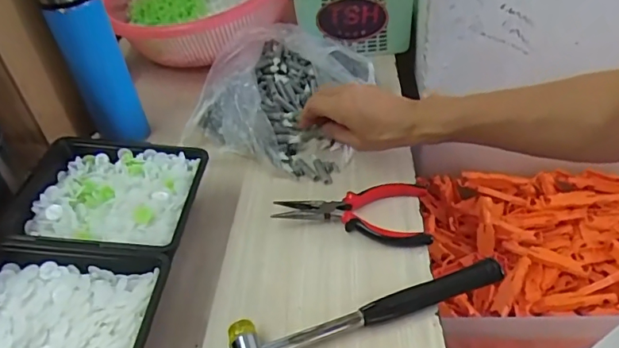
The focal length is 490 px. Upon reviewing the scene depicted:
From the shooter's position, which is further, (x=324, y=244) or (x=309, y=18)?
(x=309, y=18)

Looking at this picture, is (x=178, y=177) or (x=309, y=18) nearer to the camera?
(x=178, y=177)

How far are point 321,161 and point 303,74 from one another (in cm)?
17.1

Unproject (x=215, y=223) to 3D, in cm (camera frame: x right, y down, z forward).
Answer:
(-10.0, 5.3, 52.6)

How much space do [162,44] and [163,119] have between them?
0.130m

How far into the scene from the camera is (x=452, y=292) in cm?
42.1

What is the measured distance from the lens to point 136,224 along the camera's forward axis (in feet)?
1.536

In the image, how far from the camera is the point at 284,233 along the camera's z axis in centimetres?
50.0

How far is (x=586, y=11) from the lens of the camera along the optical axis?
639 millimetres

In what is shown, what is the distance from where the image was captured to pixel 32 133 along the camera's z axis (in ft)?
1.921

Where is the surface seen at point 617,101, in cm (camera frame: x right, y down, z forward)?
(25.4, -6.0, 40.7)

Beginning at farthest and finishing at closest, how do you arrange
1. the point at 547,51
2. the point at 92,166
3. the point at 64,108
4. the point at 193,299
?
1. the point at 547,51
2. the point at 64,108
3. the point at 92,166
4. the point at 193,299

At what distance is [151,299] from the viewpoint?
0.402 m

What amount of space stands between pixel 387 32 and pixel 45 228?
1.716 feet

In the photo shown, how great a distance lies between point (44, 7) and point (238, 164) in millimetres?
260

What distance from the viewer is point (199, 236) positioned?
0.510 m

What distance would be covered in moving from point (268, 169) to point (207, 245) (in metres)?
0.112

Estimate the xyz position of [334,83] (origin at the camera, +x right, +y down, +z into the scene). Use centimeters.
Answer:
(3.2, -11.5, 63.0)

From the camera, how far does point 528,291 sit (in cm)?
66.6

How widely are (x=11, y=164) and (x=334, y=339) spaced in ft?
1.288

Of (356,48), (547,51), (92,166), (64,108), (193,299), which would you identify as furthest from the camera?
(356,48)

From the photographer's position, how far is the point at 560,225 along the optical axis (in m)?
0.750

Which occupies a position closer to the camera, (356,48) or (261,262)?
(261,262)
